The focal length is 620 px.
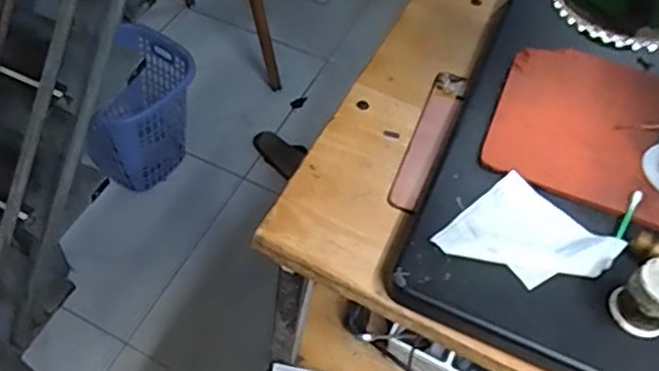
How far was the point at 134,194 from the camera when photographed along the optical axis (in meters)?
1.782

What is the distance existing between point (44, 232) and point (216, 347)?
50.7 cm

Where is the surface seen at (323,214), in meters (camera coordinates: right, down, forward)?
(-0.005, 0.022, 0.469)

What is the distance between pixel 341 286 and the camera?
1.440 feet

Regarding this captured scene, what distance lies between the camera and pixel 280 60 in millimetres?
2079

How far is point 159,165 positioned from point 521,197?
139.0 centimetres

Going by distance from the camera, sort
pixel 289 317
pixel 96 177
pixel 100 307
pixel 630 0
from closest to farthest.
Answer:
1. pixel 630 0
2. pixel 289 317
3. pixel 96 177
4. pixel 100 307

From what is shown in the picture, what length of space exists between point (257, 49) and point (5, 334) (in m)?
1.172

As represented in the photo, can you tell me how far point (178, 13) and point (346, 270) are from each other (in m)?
1.991

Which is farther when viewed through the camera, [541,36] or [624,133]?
[541,36]

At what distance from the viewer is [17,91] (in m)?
1.228

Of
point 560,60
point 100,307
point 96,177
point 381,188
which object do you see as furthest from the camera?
point 100,307

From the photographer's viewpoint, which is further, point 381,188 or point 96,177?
point 96,177

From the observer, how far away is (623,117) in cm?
50.7

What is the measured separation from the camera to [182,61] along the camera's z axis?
1620 mm

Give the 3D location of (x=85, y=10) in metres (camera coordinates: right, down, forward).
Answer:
(-0.496, -0.356, 1.208)

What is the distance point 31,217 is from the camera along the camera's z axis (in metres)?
1.213

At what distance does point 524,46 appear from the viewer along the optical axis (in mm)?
548

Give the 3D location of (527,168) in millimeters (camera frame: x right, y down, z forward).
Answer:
(144, -12, 472)

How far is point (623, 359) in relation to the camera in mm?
401

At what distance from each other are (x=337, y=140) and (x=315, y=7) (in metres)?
1.822

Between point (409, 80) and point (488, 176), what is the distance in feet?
0.425
